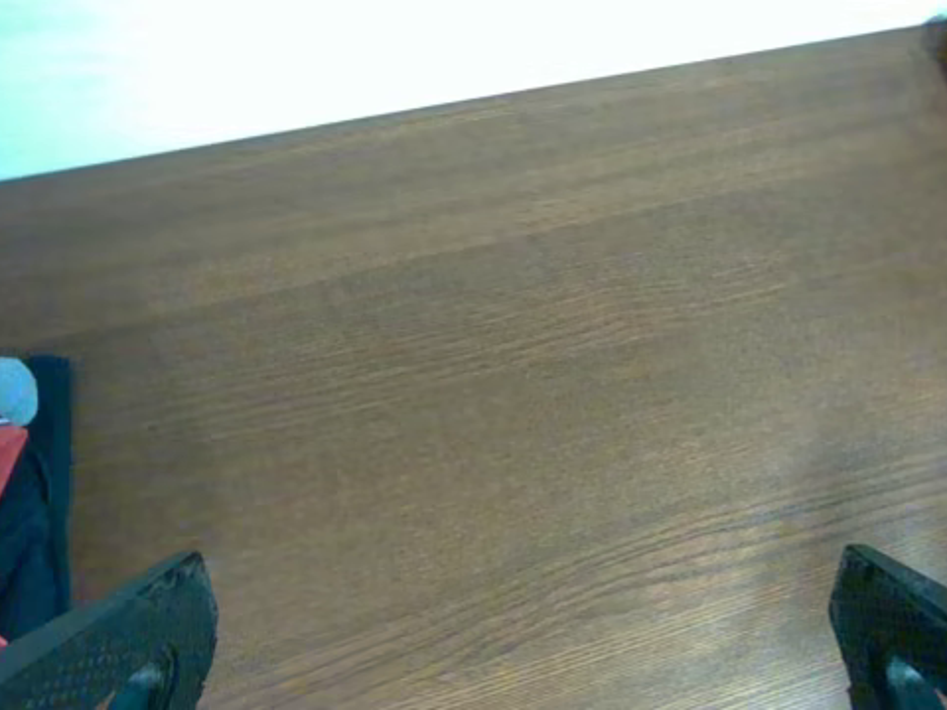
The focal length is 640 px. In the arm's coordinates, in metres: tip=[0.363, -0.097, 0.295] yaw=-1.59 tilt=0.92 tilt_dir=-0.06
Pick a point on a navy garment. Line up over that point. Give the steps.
Navy garment: pixel (20, 543)
Where the gripper would land: (492, 649)
Gap right in the image ≈ -0.256 m
Gap up in the image ≈ 0.047 m
Image right, in the arm's axes = (cos(yaw), sin(yaw)) = (cos(-1.59), sin(-1.59)) = (-0.019, -1.000)
Image up, in the arm's axes = (-sin(yaw), cos(yaw)) = (1.000, -0.019)
Move = gap right * image right + gap up * image up = -0.256 * (-0.019, -1.000) + 0.047 * (1.000, -0.019) = (0.052, 0.255) m
Target = tip + move = (0.363, -0.097) + (0.052, 0.255) = (0.415, 0.158) m
Length of the move = sqrt(0.052^2 + 0.255^2) = 0.260 m
Lined up before moving (within 0.02 m)? 0.260 >= 0.02, so no
